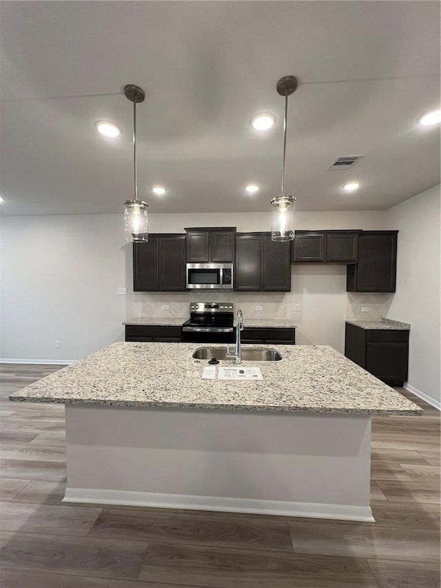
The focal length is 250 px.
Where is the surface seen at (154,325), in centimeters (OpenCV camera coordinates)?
(-101, 48, 378)

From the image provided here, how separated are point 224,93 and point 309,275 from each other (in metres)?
3.19

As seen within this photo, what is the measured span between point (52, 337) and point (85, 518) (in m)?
3.84

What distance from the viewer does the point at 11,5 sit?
3.62 feet

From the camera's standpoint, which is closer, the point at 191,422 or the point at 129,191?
the point at 191,422

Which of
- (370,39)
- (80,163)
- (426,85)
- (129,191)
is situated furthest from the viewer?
(129,191)

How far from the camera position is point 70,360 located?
181 inches

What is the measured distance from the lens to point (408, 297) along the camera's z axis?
3545 mm

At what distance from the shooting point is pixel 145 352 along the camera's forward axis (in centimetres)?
214

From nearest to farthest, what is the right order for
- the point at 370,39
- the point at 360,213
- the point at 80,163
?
the point at 370,39
the point at 80,163
the point at 360,213

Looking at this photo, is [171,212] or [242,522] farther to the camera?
[171,212]

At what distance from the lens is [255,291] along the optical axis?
4.10 m

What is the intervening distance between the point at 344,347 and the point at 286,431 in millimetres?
3155

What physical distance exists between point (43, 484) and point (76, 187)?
3.18m

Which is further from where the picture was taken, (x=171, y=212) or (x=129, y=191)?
(x=171, y=212)

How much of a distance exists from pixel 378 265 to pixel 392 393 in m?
3.08

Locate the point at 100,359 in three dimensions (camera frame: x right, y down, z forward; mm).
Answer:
(-938, 513, 1937)

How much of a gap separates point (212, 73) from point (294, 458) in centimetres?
238

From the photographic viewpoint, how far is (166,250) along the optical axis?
13.2 feet

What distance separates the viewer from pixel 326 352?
2.16 meters

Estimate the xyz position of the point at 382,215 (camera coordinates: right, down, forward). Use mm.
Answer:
(2698, -1306, 4105)

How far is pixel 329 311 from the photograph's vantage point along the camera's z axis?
4227mm

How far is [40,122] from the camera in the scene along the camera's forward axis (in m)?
1.91
